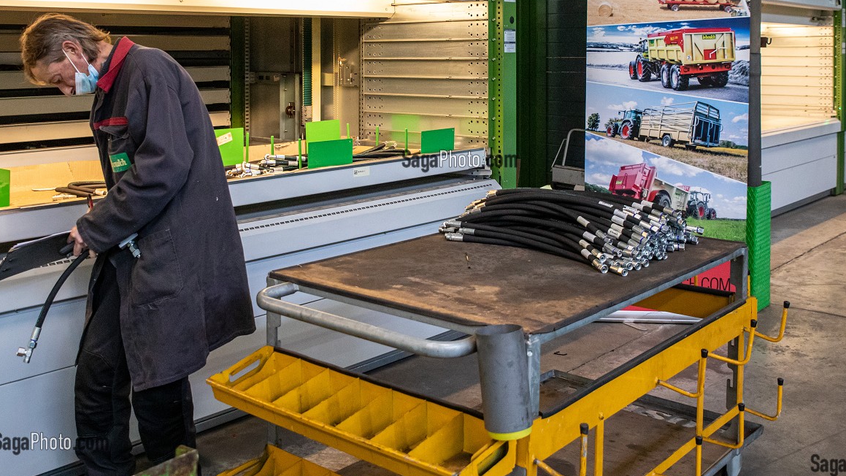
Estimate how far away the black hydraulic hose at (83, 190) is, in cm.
326.0
